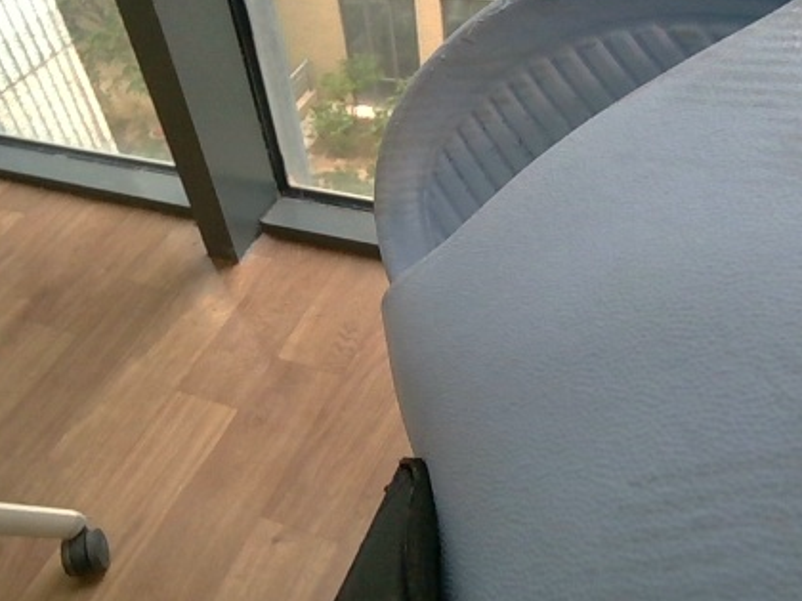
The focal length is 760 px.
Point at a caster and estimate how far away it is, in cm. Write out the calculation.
Pixel: (84, 554)
Opposite edges: (85, 529), (85, 577)
Size in pixels = 577 − 529 = 48 px
Real size ≈ 5.3 cm
Distance = focal length × real size ÷ size in pixels = 760 × 5.3 ÷ 48 = 83.9 cm
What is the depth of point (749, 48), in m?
0.091
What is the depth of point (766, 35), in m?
0.091
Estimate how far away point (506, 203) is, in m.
0.098
